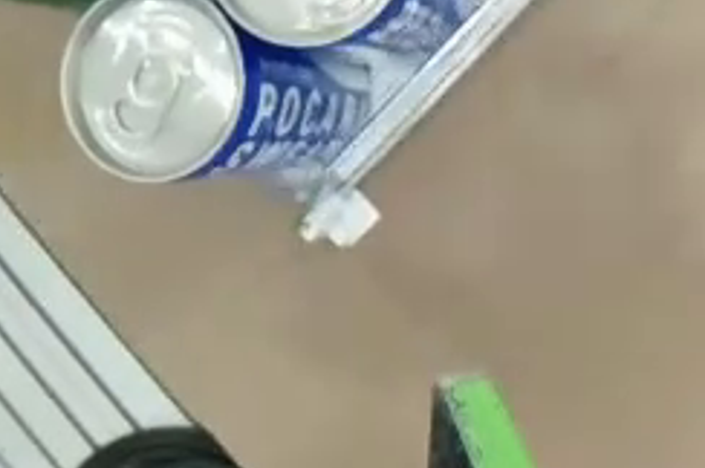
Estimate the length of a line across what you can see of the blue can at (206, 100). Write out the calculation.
True size ≈ 4.1 cm
Edge pixels: (166, 180), (241, 34)
Size in pixels = √((241 - 166)² + (180 - 34)²) = 164 px
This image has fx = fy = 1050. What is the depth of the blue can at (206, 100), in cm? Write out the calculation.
Distance = focal length × true size / size in pixels = 1050 × 4.1 / 164 = 26.2 cm
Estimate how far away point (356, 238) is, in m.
0.390
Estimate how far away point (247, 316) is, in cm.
40.9
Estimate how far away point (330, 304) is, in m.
0.396
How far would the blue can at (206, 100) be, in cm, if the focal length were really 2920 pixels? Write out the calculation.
Distance = focal length × true size / size in pixels = 2920 × 4.1 / 164 = 73.0 cm
